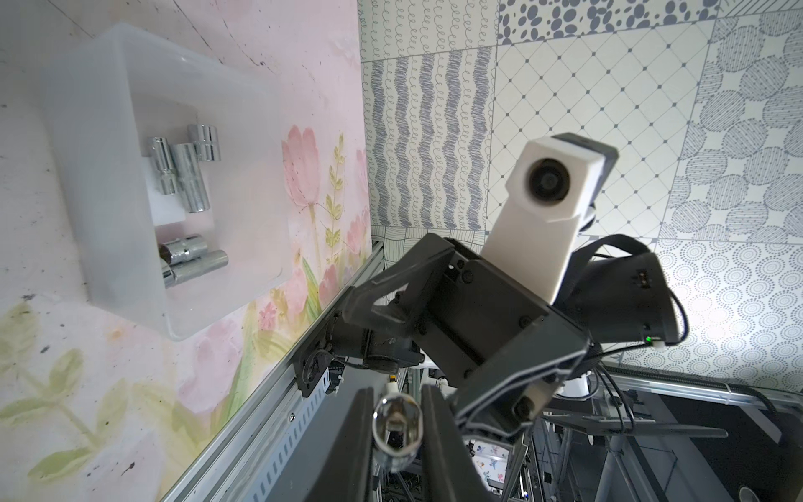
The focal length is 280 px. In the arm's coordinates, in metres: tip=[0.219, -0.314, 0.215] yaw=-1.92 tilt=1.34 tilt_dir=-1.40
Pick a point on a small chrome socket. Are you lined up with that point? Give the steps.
Small chrome socket: pixel (396, 425)
Where the gripper would land if it went straight down: (25, 352)
Gap right in the picture: about -0.020 m (measured in the arm's xy plane; from this camera angle, the point appears right of the landing spot)
Gap up in the picture: about 0.005 m (measured in the arm's xy plane; from this camera angle, the point appears below the landing spot)
Picture right, in the arm's axes = (cos(yaw), sin(yaw)) = (cos(-1.92), sin(-1.92)) = (-0.342, -0.940)
Picture up, in the arm's axes = (-sin(yaw), cos(yaw)) = (0.940, -0.342)
Move = gap right * picture right + gap up * picture up = -0.020 * (-0.342, -0.940) + 0.005 * (0.940, -0.342) = (0.012, 0.017) m
New position = tip + move = (0.219, -0.314) + (0.012, 0.017) = (0.231, -0.297) m
Length of the move = sqrt(0.012^2 + 0.017^2) = 0.021 m
Lined up (within 0.02 m)? 0.021 >= 0.02, so no
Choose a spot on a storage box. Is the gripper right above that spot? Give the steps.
Storage box: pixel (65, 108)
Where the gripper would land if it went straight down: (25, 352)
Gap right in the picture: about 0.000 m
Gap up in the picture: about 0.120 m
Picture right, in the arm's axes = (cos(yaw), sin(yaw)) = (cos(-1.92), sin(-1.92)) = (-0.342, -0.940)
Picture up, in the arm's axes = (-sin(yaw), cos(yaw)) = (0.940, -0.342)
Move = gap right * picture right + gap up * picture up = 0.000 * (-0.342, -0.940) + 0.120 * (0.940, -0.342) = (0.113, -0.041) m
New position = tip + move = (0.219, -0.314) + (0.113, -0.041) = (0.332, -0.355) m
Length of the move = sqrt(0.113^2 + (-0.041)^2) = 0.120 m
Lined up (within 0.02 m)? 0.120 >= 0.02, so no
